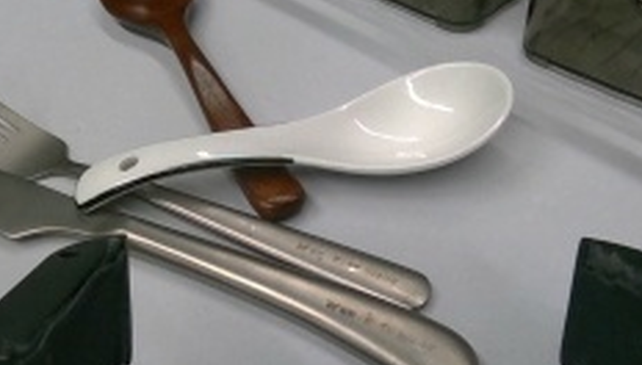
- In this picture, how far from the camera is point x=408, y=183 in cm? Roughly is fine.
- approximately 19 centimetres
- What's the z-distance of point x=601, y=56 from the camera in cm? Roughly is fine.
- approximately 20 centimetres
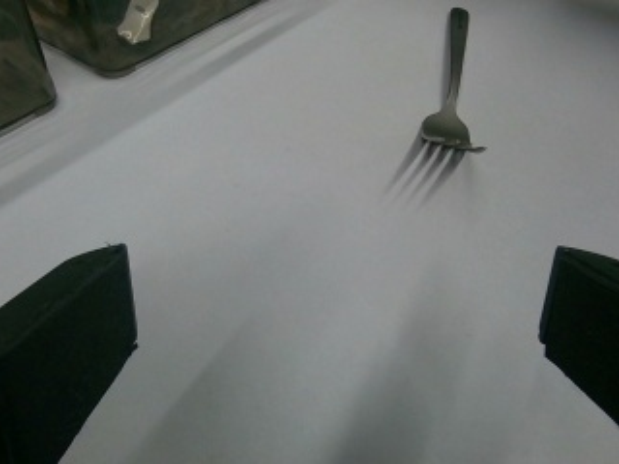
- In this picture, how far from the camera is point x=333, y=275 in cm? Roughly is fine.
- approximately 15 centimetres
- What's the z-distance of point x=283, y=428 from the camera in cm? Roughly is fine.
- approximately 11 centimetres
